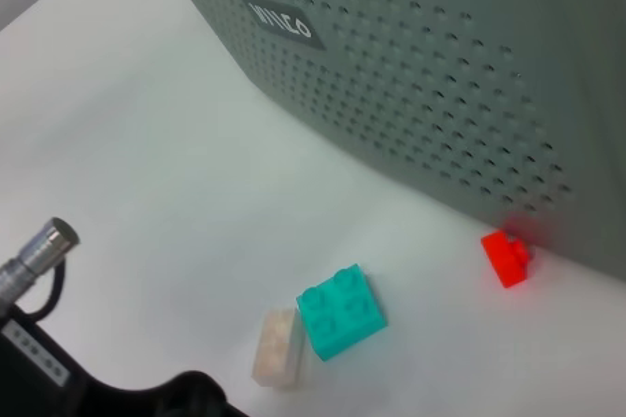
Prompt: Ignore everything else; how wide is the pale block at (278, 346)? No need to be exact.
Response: Maybe 2 centimetres.

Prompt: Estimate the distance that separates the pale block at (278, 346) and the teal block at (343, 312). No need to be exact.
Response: Somewhere around 3 centimetres.

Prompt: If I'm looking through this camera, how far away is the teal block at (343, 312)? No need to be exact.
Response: Approximately 35 centimetres.

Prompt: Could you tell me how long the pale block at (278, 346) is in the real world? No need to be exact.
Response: About 4 centimetres.

